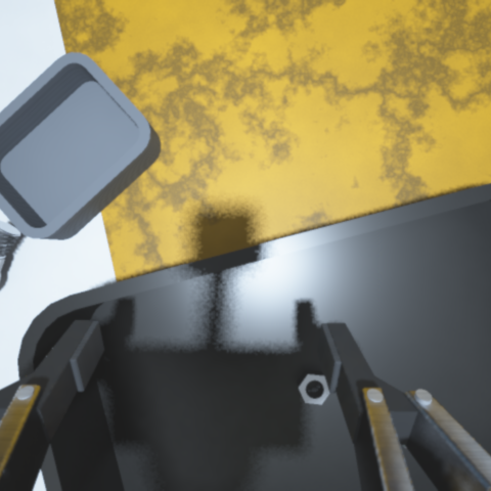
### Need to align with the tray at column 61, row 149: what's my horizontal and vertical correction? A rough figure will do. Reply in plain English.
Translate 10 cm to the left and 6 cm up.

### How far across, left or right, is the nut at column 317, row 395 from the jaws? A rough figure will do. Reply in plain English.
Maybe 6 cm to the right.

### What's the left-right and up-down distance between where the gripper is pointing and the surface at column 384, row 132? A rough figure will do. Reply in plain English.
Shift 10 cm to the right and 7 cm up.

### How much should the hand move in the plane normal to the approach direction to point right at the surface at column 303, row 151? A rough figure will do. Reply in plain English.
5 cm to the right and 6 cm up.

